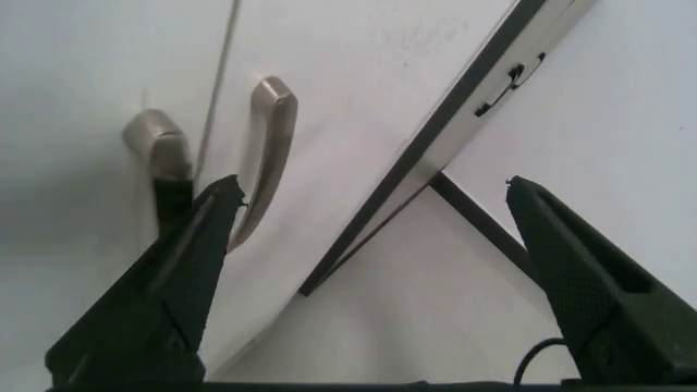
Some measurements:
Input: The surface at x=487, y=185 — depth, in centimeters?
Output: I'd estimate 119.3 centimeters.
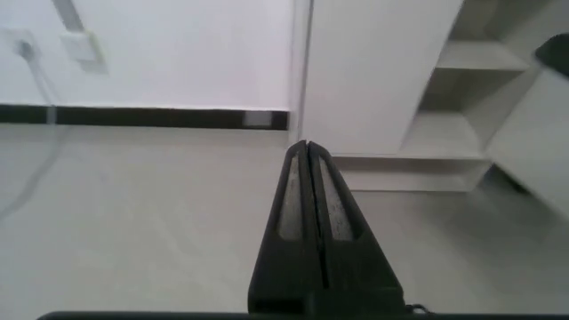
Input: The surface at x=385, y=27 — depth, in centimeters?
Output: I'd estimate 43.6 centimeters.
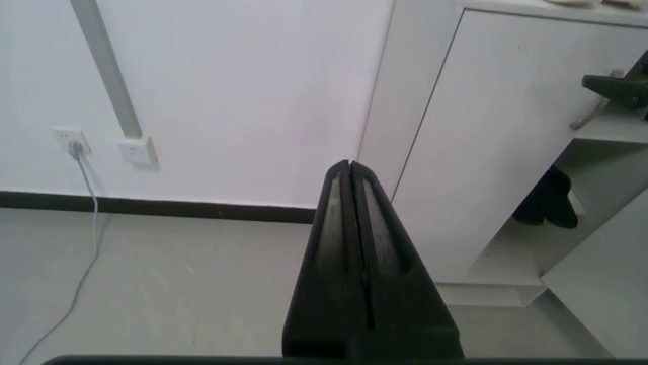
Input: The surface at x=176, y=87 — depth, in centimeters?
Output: I'd estimate 62.8 centimeters.
